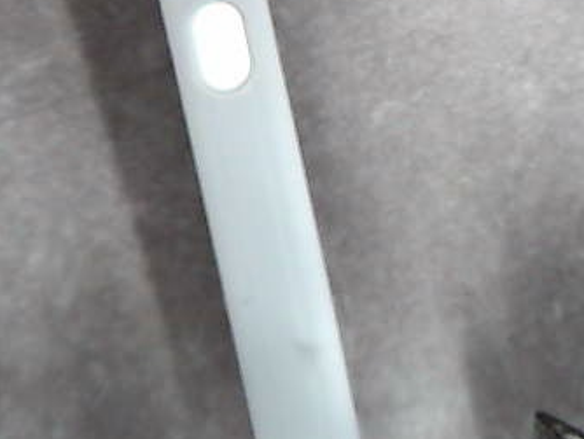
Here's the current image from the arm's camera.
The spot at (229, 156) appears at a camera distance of 146 millimeters.
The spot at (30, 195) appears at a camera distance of 156 millimeters.
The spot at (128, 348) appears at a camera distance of 152 millimeters.
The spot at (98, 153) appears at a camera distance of 159 millimeters.
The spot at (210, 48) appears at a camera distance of 147 millimeters.
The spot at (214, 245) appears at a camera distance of 144 millimeters.
